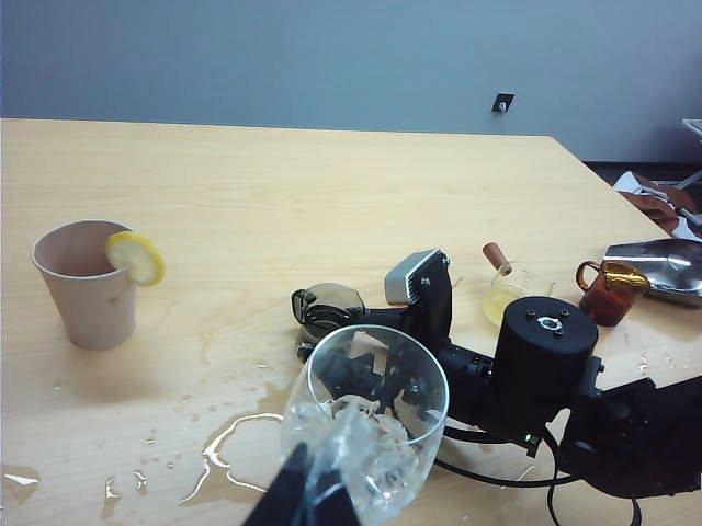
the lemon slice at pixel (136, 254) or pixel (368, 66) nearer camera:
the lemon slice at pixel (136, 254)
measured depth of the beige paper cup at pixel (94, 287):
38 centimeters
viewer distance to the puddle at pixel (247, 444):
39 centimeters
